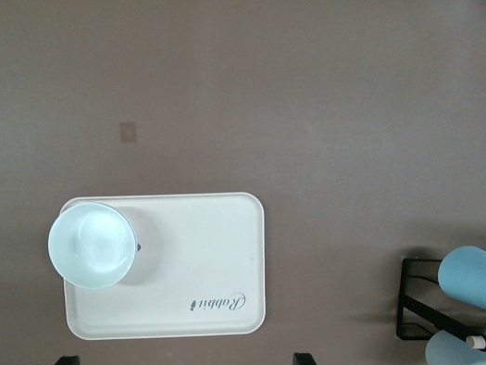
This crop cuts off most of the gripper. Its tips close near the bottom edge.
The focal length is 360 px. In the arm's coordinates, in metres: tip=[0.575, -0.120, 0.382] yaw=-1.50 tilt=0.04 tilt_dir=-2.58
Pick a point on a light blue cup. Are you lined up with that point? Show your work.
Light blue cup: pixel (470, 272)
Going straight down, the gripper lands at: (200, 235)
Offset right in the picture ≈ 0.335 m
Offset up in the picture ≈ -0.035 m
Picture right, in the arm's axes = (cos(yaw), sin(yaw)) = (cos(-1.50), sin(-1.50)) = (0.071, -0.997)
Picture up, in the arm's axes = (-sin(yaw), cos(yaw)) = (0.997, 0.071)
Move = offset right · picture right + offset up · picture up = 0.335 · (0.071, -0.997) + (-0.035) · (0.997, 0.071) = (-0.011, -0.336) m
Target = tip + move = (0.575, -0.120) + (-0.011, -0.336) = (0.564, -0.456) m
Distance to move = √((-0.011)² + (-0.336)²) = 0.336 m
Lined up (within 0.02 m)? 0.336 ≥ 0.02, so no
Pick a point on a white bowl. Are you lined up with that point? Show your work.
White bowl: pixel (92, 239)
Going straight down, the gripper lands at: (200, 235)
Offset right in the picture ≈ -0.159 m
Offset up in the picture ≈ -0.001 m
Picture right, in the arm's axes = (cos(yaw), sin(yaw)) = (cos(-1.50), sin(-1.50)) = (0.071, -0.997)
Picture up, in the arm's axes = (-sin(yaw), cos(yaw)) = (0.997, 0.071)
Move = offset right · picture right + offset up · picture up = -0.159 · (0.071, -0.997) + (-0.001) · (0.997, 0.071) = (-0.012, 0.158) m
Target = tip + move = (0.575, -0.120) + (-0.012, 0.158) = (0.563, 0.038) m
Distance to move = √((-0.012)² + 0.158²) = 0.158 m
Lined up (within 0.02 m)? 0.158 ≥ 0.02, so no
